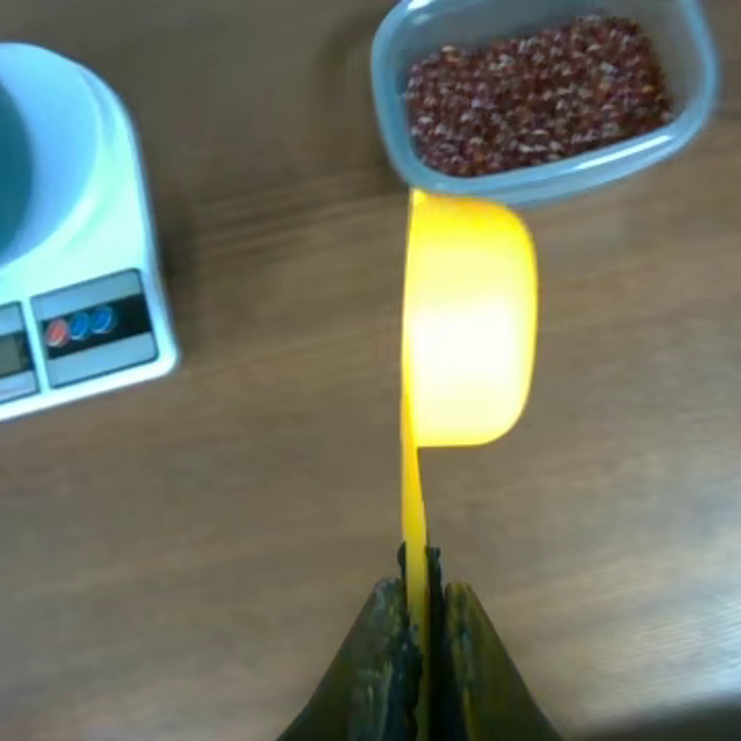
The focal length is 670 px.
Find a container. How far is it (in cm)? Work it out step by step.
Location: (404, 44)
Opposite edges: (375, 102), (713, 102)
Size in the image = 713 − 375 = 338 px
Actual size ≈ 16.3 cm
Depth = focal length × actual size / size in the image = 670 × 16.3 / 338 = 32.3 cm
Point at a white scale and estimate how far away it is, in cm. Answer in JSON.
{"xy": [48, 336], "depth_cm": 38.7}
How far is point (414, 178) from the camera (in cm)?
32.6
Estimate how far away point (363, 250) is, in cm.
39.7
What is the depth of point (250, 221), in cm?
40.7
